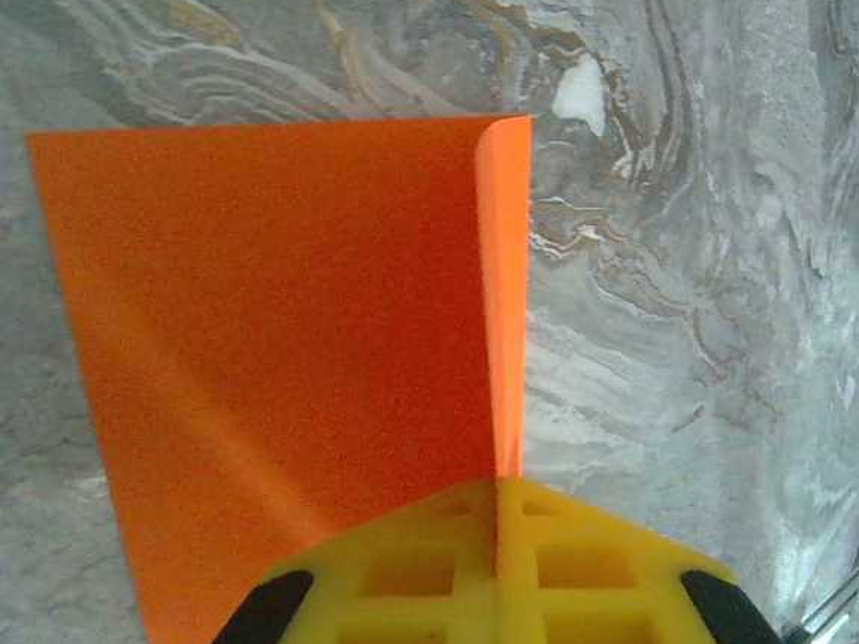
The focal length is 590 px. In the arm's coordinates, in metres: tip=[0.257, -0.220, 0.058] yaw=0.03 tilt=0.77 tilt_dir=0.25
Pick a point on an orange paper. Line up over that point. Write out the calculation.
Orange paper: at (293, 295)
Where the gripper would land: (396, 447)
Offset right in the image ≈ -0.014 m
Offset up in the image ≈ 0.032 m
Image right, in the arm's axes = (cos(yaw), sin(yaw)) = (cos(0.03), sin(0.03)) = (1.000, 0.030)
Image up, in the arm's axes = (-sin(yaw), cos(yaw)) = (-0.030, 1.000)
Move = offset right · image right + offset up · image up = -0.014 · (1.000, 0.030) + 0.032 · (-0.030, 1.000) = (-0.015, 0.032) m
Goal = tip + move = (0.257, -0.220) + (-0.015, 0.032) = (0.242, -0.188) m
Distance to move = √((-0.015)² + 0.032²) = 0.035 m
Lined up before moving (within 0.02 m)? 0.035 ≥ 0.02, so no
